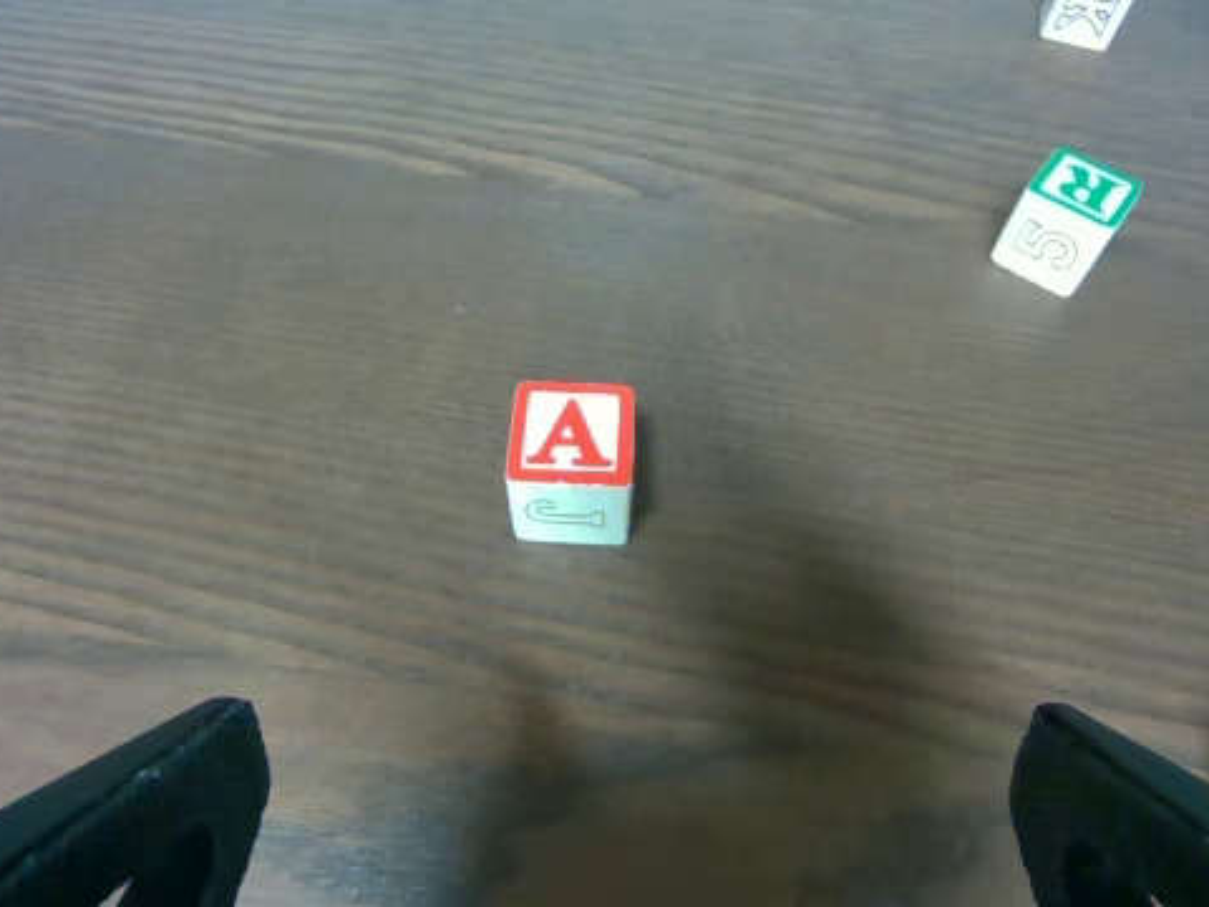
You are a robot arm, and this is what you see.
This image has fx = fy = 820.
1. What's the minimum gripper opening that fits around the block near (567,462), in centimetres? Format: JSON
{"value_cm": 3.0}
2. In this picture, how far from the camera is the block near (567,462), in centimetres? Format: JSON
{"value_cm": 19.3}
